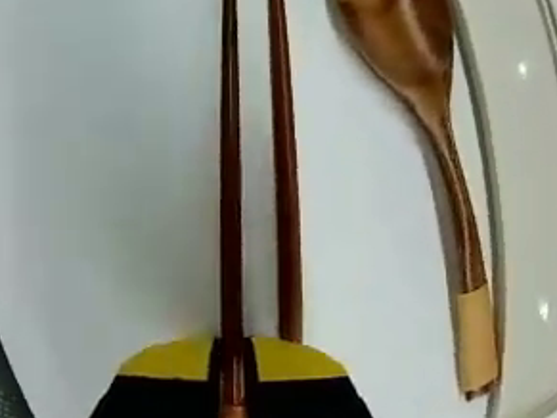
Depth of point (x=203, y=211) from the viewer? 12.3 centimetres.
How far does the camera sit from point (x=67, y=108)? 11.3 centimetres.
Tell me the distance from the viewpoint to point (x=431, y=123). 12.4 centimetres.
